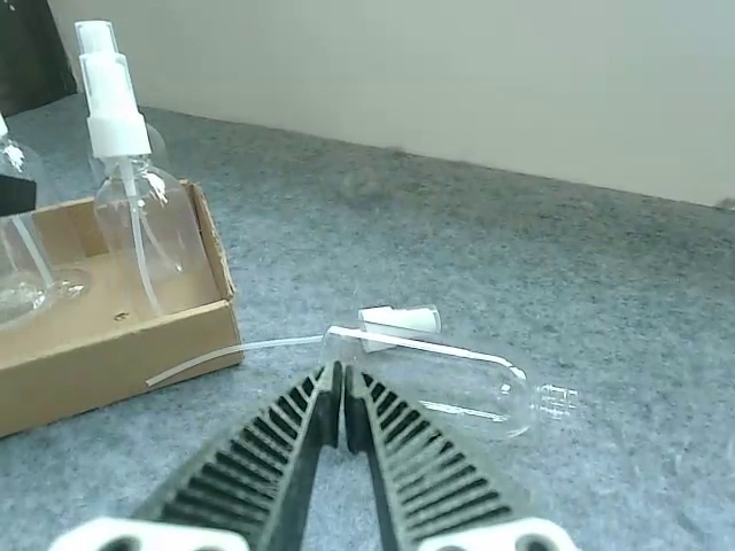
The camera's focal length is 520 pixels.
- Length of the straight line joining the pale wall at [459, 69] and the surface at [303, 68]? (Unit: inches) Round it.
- 6 in
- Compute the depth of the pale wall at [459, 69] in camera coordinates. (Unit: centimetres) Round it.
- 42 cm
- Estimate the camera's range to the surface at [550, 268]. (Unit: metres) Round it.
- 0.33 m
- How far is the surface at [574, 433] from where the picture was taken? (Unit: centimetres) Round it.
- 23 cm
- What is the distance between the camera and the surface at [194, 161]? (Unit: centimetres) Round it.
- 48 cm
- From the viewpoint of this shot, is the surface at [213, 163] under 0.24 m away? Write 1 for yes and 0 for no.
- 0
